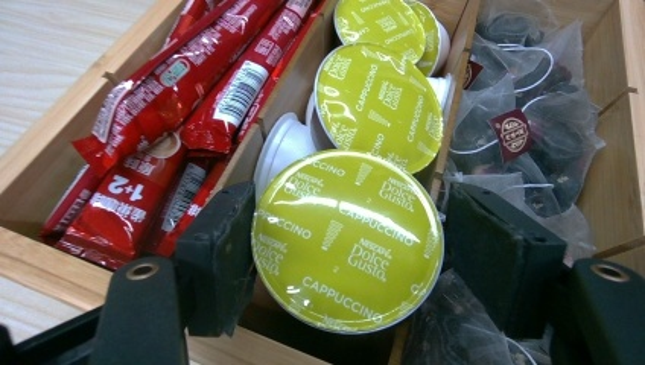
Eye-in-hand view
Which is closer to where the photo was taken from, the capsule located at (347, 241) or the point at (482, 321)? The capsule located at (347, 241).
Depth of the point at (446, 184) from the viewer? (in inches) ~5.0 inches.
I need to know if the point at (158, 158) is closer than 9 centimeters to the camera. No.
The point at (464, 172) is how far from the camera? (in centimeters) ~13.1 centimeters.
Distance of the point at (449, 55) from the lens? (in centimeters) ~19.5 centimeters.
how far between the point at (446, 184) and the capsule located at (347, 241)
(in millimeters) ~66 millimeters.
